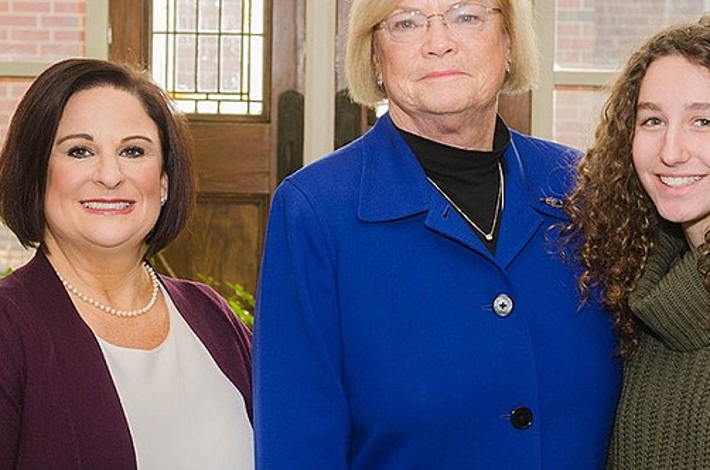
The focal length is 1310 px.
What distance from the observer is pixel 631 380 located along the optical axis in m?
2.04

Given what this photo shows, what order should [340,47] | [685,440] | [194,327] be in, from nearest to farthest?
[685,440], [194,327], [340,47]

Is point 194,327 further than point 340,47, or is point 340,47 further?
point 340,47

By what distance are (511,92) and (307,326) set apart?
0.60 m

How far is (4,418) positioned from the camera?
194 centimetres

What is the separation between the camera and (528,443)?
196 centimetres

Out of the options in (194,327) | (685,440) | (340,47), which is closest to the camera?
(685,440)

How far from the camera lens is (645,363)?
6.64 feet

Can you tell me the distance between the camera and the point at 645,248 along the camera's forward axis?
6.84 ft

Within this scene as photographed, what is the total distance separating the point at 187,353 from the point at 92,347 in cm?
19

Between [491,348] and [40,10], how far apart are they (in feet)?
11.6

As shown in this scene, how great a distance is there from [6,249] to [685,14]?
2.78 metres

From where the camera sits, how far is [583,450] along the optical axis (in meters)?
2.02

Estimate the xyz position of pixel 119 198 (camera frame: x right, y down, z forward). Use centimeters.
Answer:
(-38, -6, 213)

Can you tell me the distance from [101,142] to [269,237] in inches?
13.4

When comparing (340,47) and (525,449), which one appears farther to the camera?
(340,47)

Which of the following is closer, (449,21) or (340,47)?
(449,21)

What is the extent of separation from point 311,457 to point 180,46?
3282 mm

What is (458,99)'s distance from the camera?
202cm

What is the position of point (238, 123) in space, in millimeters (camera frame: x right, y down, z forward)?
(-439, -419, 4960)

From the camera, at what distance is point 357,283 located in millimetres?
1965

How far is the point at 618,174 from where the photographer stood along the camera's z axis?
209 cm

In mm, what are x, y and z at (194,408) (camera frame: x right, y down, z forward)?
(-258, 279, 2139)
